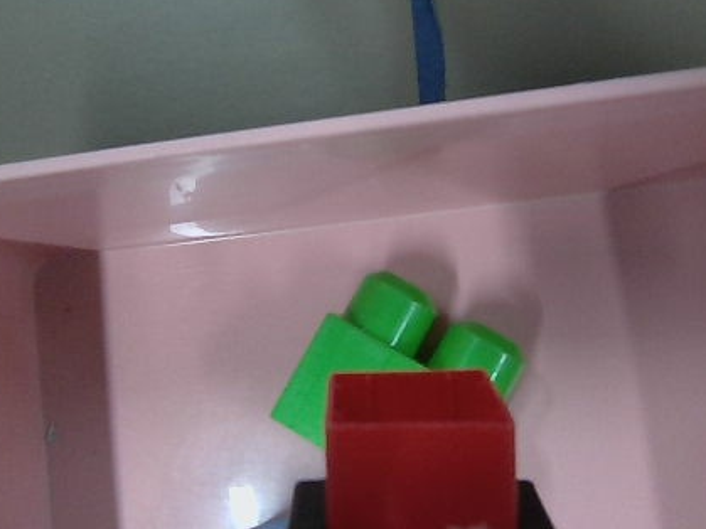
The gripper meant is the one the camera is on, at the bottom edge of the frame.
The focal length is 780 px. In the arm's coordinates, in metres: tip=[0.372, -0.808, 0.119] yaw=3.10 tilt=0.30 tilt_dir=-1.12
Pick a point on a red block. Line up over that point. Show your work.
Red block: pixel (422, 474)
Going straight down, the gripper lands at: (413, 527)
Gap right in the picture ≈ 0.004 m
Gap up in the picture ≈ 0.015 m
Picture right, in the arm's axes = (cos(yaw), sin(yaw)) = (cos(3.10), sin(3.10)) = (-0.999, 0.042)
Picture up, in the arm's axes = (-sin(yaw), cos(yaw)) = (-0.042, -0.999)
Move = gap right × picture right + gap up × picture up = 0.004 × (-0.999, 0.042) + 0.015 × (-0.042, -0.999) = (-0.005, -0.015) m
Target = tip + move = (0.372, -0.808) + (-0.005, -0.015) = (0.367, -0.823) m
Distance to move = √((-0.005)² + (-0.015)²) = 0.016 m
Lined up before the move (within 0.02 m)? 0.016 < 0.02, so yes
